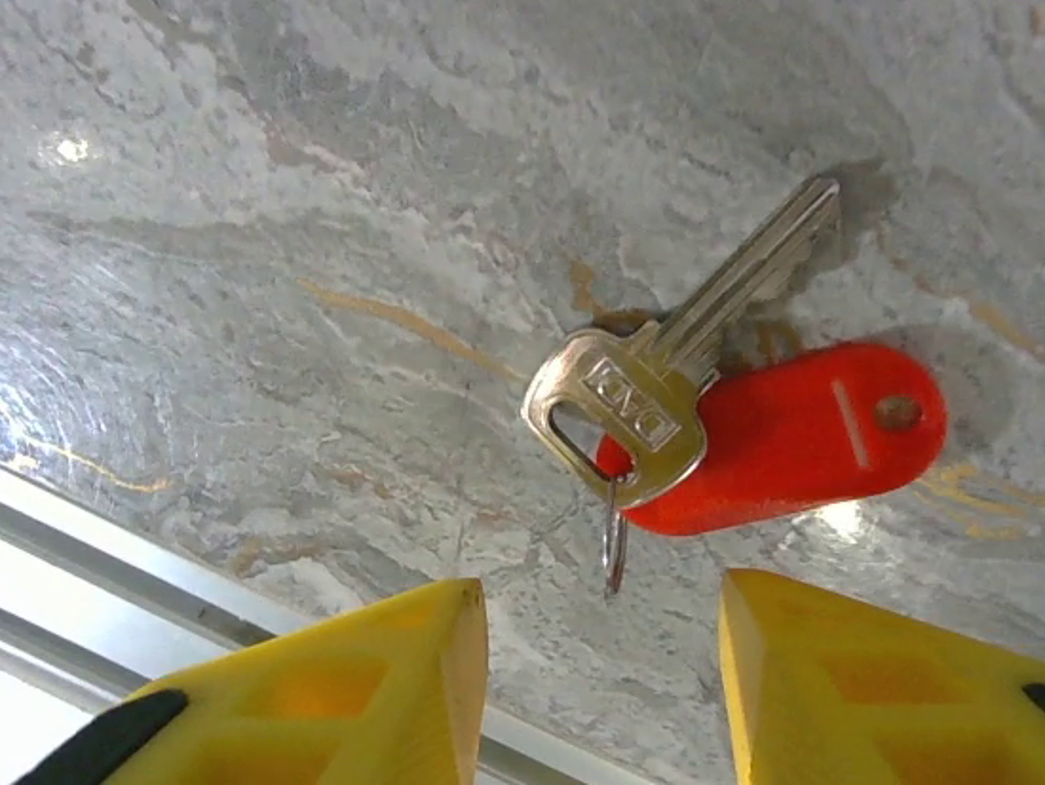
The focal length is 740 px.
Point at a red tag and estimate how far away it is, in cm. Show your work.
Location: (793, 432)
Edge pixels: (767, 369), (798, 510)
Size in the image = sqrt((798 - 767)^2 + (510 - 369)^2) = 144 px
Actual size: about 2.0 cm
Distance = focal length * actual size / size in the image = 740 * 2.0 / 144 = 10.3 cm
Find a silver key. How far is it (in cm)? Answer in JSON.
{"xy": [673, 371], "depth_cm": 10.0}
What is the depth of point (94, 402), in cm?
12.6
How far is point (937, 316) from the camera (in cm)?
9.4
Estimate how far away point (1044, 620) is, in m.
0.107
